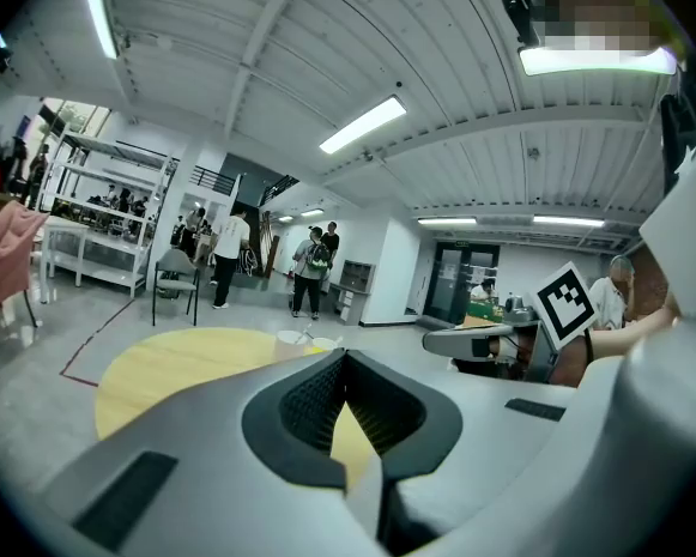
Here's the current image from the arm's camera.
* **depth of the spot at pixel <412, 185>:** 3.19 m
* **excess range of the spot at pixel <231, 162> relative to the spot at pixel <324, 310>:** 2.25 m
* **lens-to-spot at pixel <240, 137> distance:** 2.41 m
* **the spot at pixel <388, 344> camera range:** 3.15 m
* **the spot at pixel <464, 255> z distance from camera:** 4.90 m
